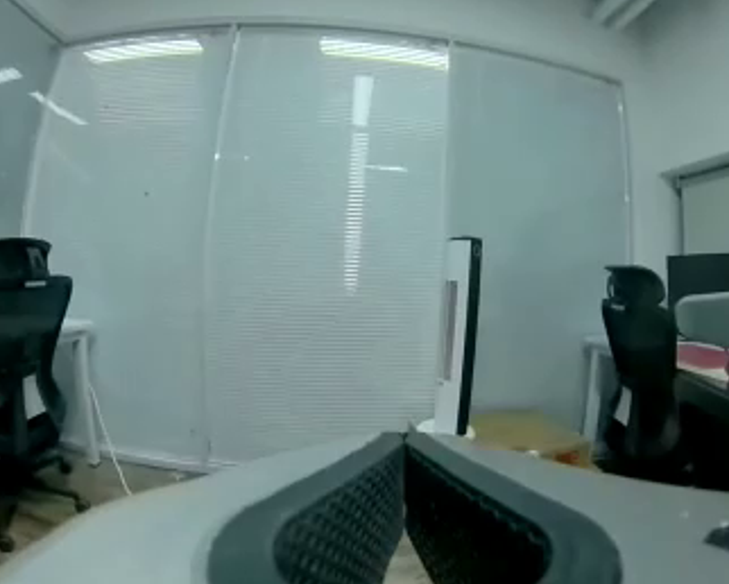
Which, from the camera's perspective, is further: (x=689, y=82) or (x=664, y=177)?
(x=664, y=177)

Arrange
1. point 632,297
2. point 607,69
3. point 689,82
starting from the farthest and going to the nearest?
point 607,69
point 689,82
point 632,297

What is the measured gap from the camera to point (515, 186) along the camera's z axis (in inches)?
65.25

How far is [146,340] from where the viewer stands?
163.7 centimetres

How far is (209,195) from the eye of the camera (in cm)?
160.3

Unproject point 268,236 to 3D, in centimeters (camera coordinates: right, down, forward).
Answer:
(-46.9, -26.5, 162.6)

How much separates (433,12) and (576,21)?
1.00m

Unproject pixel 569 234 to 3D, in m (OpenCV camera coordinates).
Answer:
(1.140, -0.316, 1.689)

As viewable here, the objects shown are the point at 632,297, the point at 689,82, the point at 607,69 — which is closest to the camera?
the point at 632,297

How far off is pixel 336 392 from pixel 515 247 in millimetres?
1188

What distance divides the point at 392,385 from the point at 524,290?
85.2cm

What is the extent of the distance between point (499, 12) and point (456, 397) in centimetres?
217.0

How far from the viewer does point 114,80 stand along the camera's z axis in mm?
1531

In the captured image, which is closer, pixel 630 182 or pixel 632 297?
pixel 632 297

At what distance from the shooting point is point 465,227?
1.66 meters

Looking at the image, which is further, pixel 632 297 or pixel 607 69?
pixel 607 69

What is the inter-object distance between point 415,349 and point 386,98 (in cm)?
130.0

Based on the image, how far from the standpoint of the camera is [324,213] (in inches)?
64.15

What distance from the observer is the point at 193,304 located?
1.63 m

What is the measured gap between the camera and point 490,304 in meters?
1.69

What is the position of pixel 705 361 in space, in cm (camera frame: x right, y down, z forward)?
(140.8, 31.7, 102.6)

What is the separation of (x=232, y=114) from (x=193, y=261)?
0.77 metres

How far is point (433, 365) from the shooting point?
1.70 metres
